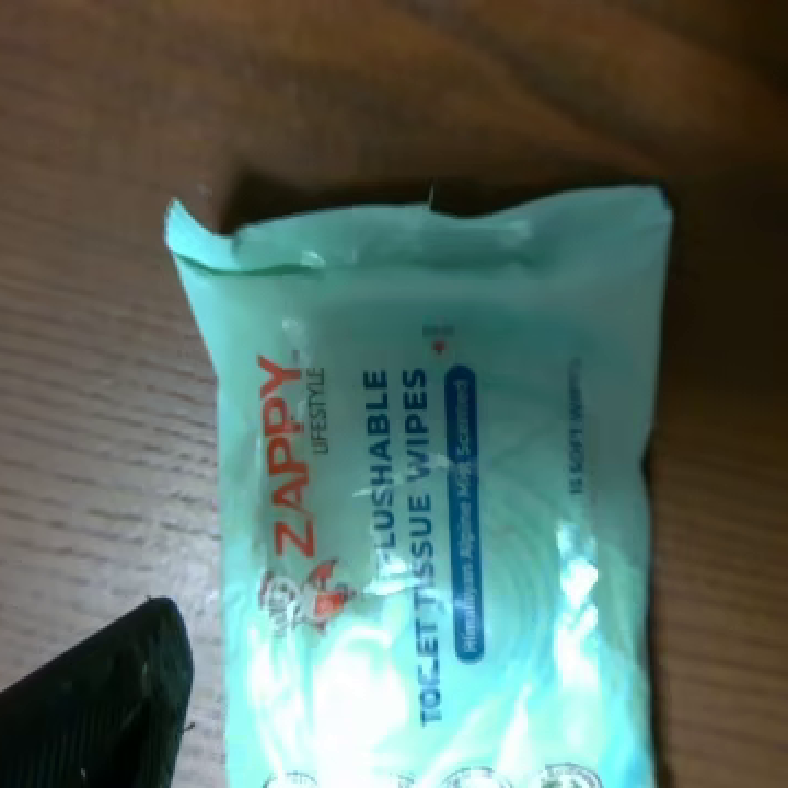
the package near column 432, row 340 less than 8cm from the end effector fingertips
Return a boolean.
True
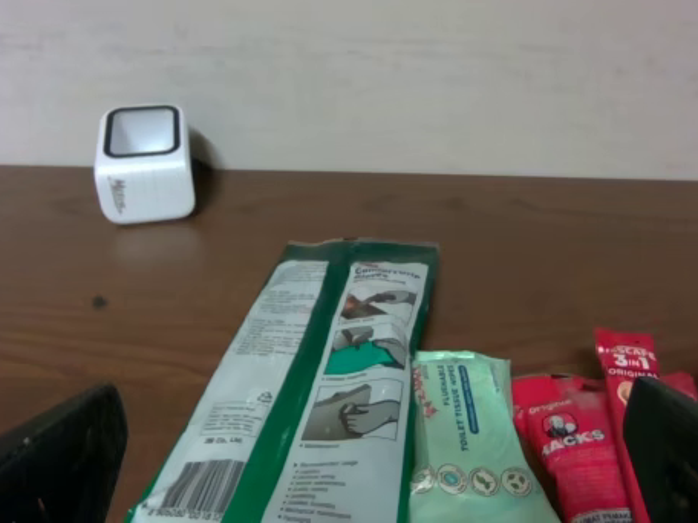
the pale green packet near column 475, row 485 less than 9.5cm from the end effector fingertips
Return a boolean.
False
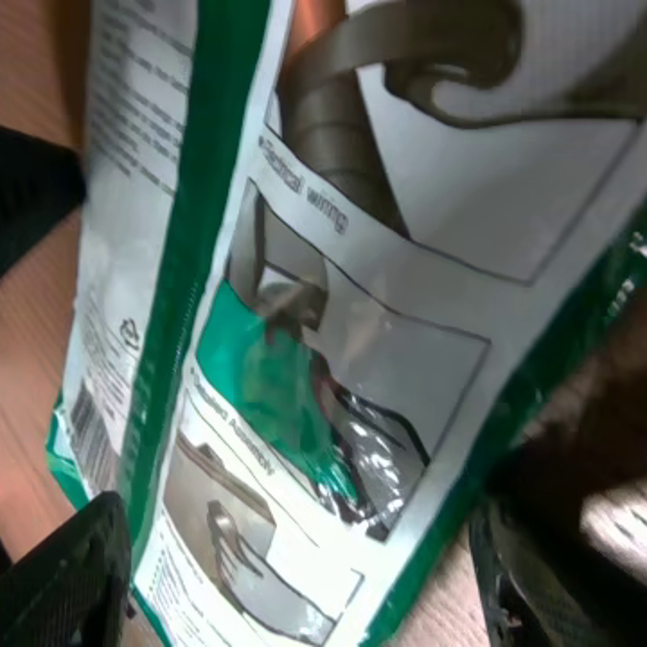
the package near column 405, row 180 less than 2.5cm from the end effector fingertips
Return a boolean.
False
